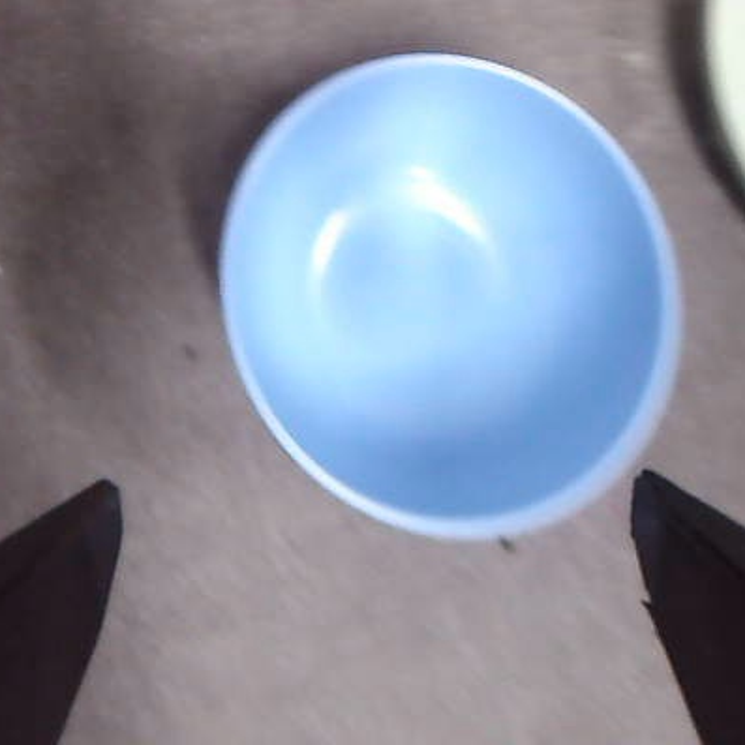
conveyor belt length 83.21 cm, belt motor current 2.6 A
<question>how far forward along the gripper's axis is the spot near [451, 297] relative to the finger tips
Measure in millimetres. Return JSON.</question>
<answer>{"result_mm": 170}</answer>
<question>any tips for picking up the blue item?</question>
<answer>Put one jaw inside and one outside, then pinch the rim gently so it doesn't tip.</answer>
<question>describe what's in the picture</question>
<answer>An empty, round light blue bowl or cup sits on a greyish-brown surface between two dark gripper jaws, with part of a pale, curved object at the top right.</answer>
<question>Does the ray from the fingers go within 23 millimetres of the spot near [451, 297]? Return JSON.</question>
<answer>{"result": false}</answer>
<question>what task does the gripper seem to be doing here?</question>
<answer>Probably reaching for a bowl or cup</answer>
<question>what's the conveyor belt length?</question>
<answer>The conveyor belt is 83.21 cm long.</answer>
